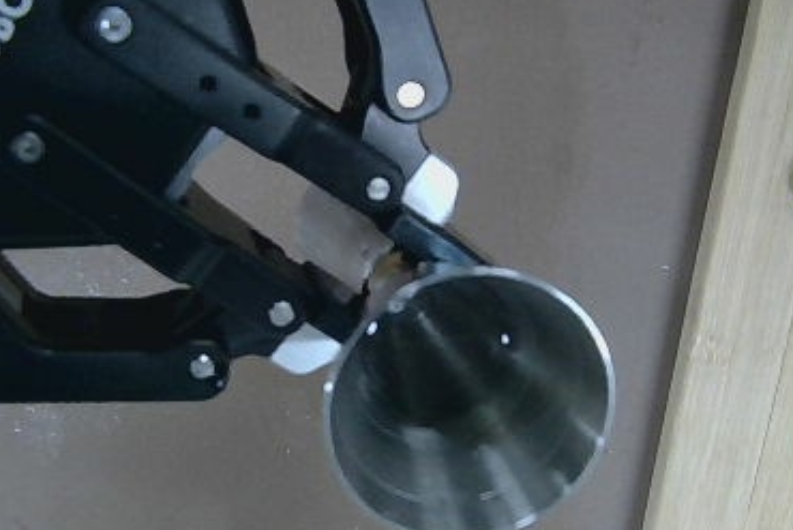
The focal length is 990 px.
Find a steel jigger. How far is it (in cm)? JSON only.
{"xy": [470, 406], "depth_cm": 18.8}
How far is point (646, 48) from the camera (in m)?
0.43
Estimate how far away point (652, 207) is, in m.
0.44
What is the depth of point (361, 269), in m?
0.21
